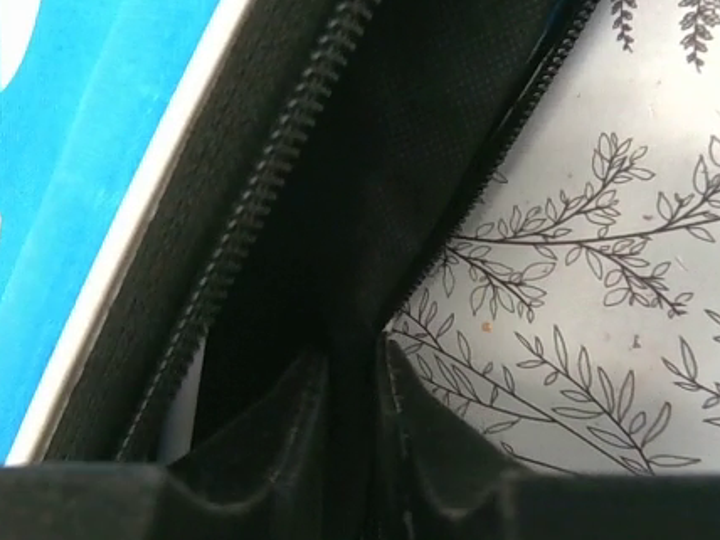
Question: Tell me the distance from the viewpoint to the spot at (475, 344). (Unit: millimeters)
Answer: Approx. 141 mm.

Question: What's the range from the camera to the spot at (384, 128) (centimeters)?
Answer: Approx. 13.9 cm.

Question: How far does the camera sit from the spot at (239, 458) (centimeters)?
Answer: Approx. 8.2 cm.

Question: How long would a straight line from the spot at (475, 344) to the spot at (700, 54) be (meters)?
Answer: Approx. 0.069 m.

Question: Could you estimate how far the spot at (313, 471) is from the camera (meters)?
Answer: Approx. 0.098 m.

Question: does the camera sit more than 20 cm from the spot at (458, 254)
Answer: Nope.

